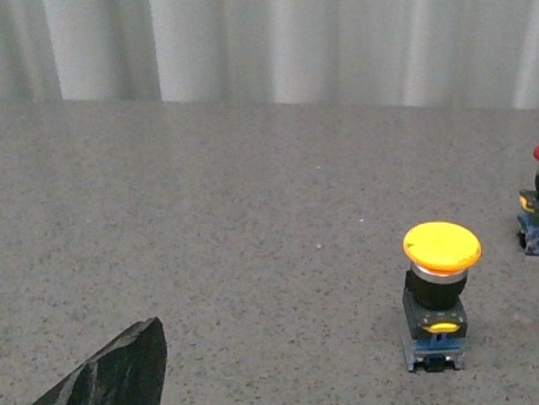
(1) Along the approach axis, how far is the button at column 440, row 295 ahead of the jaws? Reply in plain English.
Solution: 0.137 m forward.
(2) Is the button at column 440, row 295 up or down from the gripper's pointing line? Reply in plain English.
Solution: Move down.
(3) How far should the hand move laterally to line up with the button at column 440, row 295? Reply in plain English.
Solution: Best guess: 0.043 m to the right.
